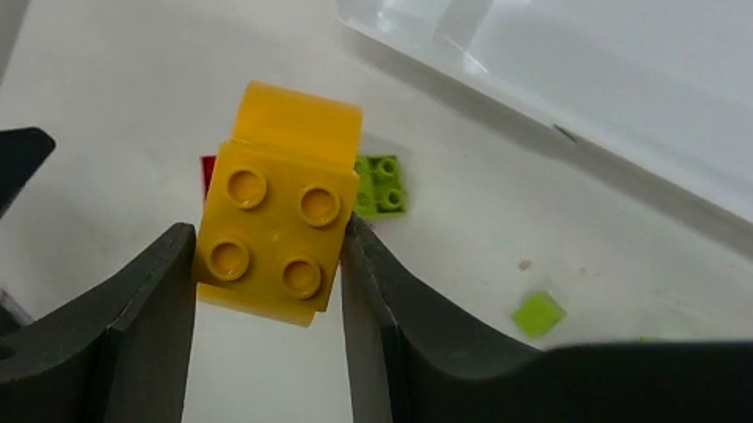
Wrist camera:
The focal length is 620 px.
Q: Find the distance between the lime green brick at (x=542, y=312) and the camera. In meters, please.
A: Estimated at 0.255 m.
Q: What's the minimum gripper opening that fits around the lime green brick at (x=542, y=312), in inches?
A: Roughly 0.7 in.
